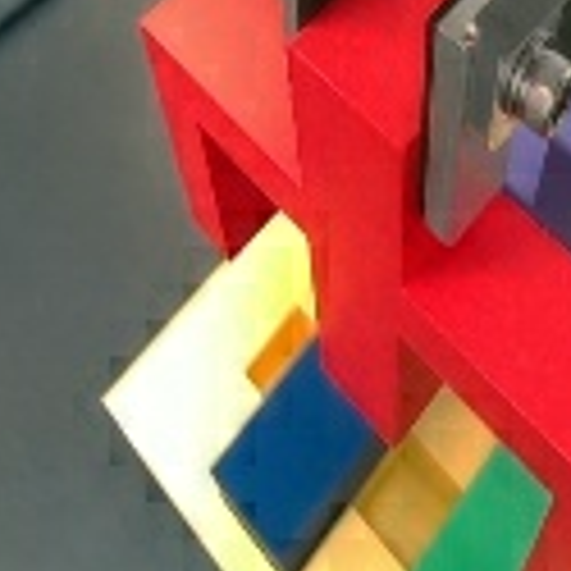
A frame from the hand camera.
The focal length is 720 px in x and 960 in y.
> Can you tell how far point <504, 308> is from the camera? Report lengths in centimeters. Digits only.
15.1
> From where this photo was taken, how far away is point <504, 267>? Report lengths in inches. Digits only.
6.1
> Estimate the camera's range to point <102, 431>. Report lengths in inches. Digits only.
14.2
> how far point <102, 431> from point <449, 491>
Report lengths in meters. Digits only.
0.171
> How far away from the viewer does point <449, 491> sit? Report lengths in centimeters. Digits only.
29.3
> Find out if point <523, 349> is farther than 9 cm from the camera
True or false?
true
